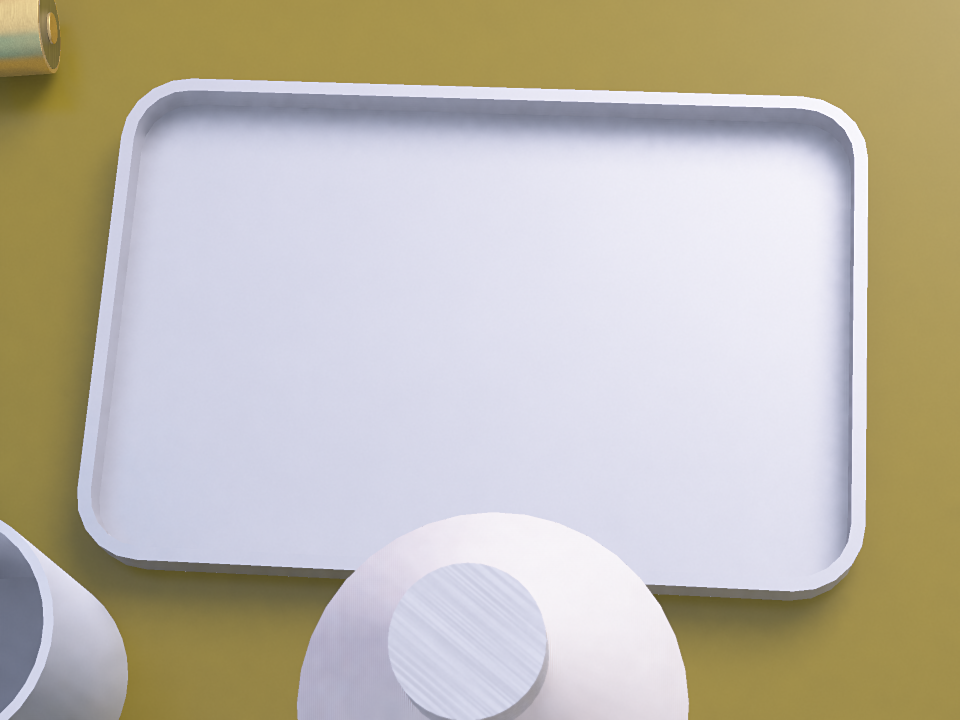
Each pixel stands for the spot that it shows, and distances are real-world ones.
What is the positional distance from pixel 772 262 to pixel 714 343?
1.44 inches

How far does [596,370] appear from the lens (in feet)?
2.405

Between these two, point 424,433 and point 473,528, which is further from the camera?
point 424,433

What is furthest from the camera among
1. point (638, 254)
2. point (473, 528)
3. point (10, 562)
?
point (638, 254)

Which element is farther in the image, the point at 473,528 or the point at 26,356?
the point at 26,356

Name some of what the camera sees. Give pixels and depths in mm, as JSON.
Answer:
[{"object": "tray", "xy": [483, 329], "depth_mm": 740}]

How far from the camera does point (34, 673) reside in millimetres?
616

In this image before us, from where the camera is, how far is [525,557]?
450mm

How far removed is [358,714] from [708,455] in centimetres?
30.3

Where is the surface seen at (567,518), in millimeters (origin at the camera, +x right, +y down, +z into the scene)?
(30, 54, 717)

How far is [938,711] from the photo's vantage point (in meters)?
0.692

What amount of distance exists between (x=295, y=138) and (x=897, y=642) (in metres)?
0.279

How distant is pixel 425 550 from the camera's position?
462mm

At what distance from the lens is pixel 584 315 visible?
739mm

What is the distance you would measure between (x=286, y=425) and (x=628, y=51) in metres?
0.188

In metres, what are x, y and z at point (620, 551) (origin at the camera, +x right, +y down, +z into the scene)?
(0.048, 0.065, 0.713)

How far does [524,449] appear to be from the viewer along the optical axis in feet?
2.382

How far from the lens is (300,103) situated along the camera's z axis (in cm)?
76.8
